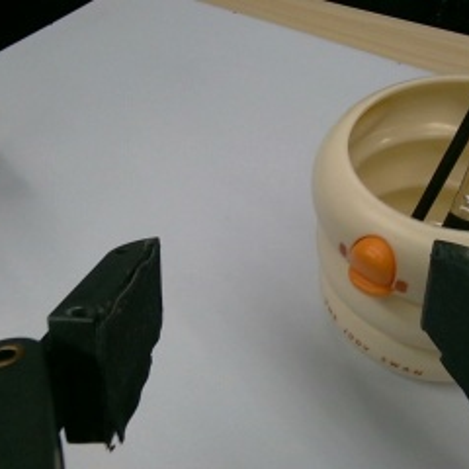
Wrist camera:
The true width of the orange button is 1.4 cm.
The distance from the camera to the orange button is 13.3 cm.
